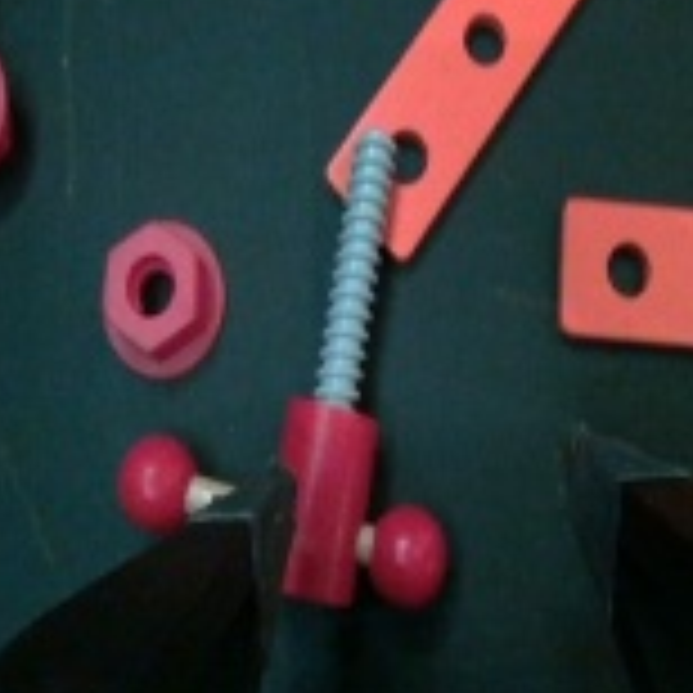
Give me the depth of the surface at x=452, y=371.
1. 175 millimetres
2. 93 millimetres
1
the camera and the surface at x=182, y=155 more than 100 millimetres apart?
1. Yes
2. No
1
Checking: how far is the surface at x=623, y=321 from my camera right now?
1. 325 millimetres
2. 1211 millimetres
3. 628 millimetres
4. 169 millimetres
4
